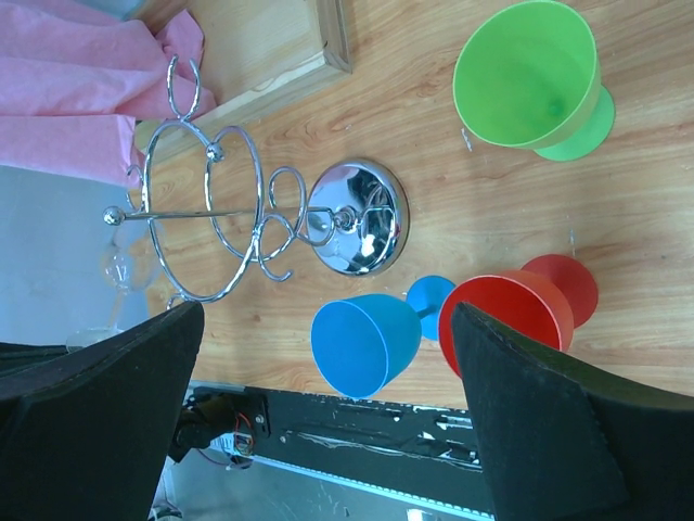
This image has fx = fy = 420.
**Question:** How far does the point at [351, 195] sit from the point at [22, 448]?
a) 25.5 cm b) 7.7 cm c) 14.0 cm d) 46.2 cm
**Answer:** d) 46.2 cm

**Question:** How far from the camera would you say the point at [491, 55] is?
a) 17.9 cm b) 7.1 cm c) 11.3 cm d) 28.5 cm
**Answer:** d) 28.5 cm

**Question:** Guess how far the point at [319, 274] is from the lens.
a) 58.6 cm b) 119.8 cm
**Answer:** a) 58.6 cm

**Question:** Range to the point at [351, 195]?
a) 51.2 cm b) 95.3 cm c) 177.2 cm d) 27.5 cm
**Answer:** a) 51.2 cm

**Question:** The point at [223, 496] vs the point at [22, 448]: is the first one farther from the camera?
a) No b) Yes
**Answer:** b) Yes

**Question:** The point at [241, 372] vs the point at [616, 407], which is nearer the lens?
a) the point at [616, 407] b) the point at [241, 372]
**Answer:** a) the point at [616, 407]

